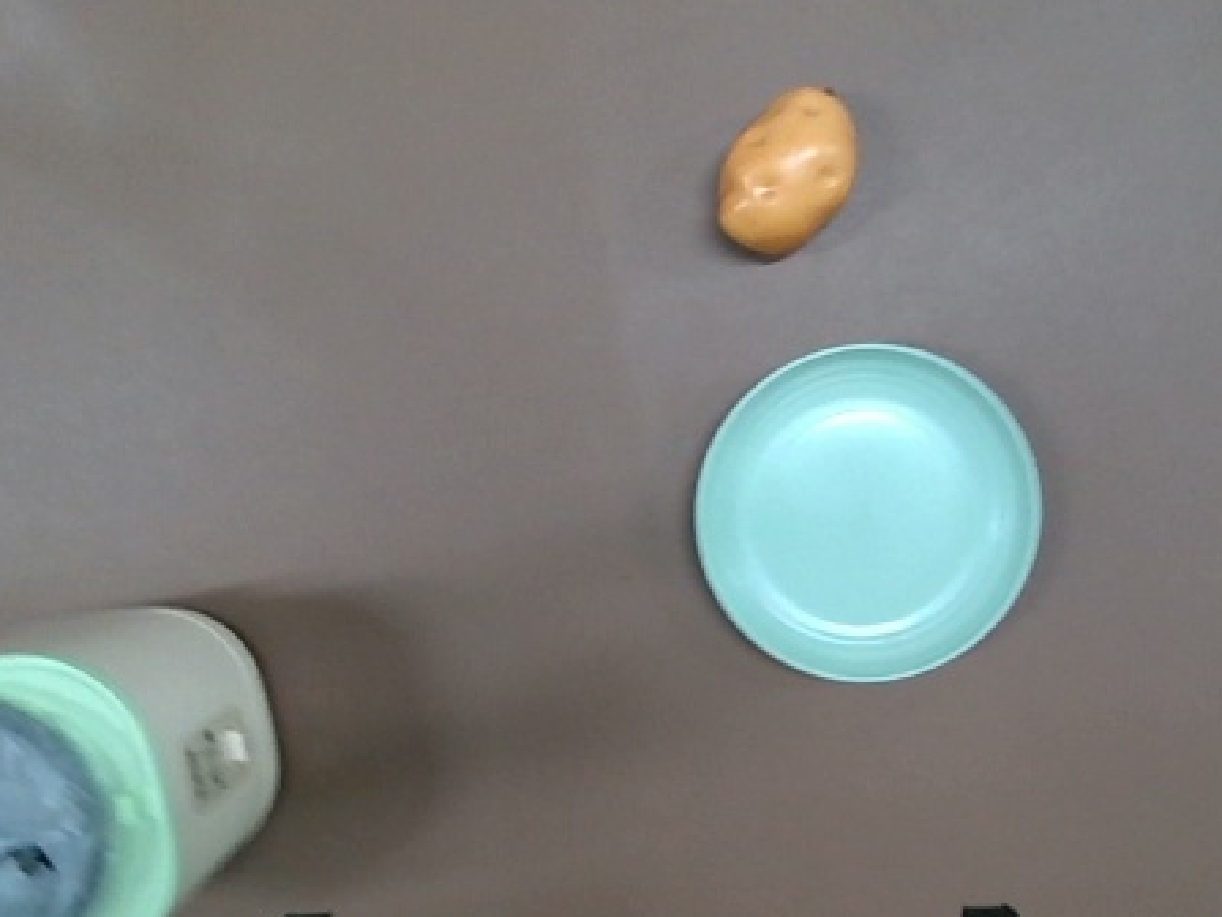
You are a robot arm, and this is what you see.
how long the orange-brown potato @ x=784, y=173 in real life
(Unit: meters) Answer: 0.094 m
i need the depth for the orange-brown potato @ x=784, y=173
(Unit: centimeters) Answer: 55.7 cm
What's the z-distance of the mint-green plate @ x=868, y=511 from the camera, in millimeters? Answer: 625 mm
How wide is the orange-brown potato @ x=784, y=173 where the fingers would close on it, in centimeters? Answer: 6.5 cm
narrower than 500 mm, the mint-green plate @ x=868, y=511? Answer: yes
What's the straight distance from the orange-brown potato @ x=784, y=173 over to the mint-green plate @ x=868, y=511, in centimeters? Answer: 19.8 cm
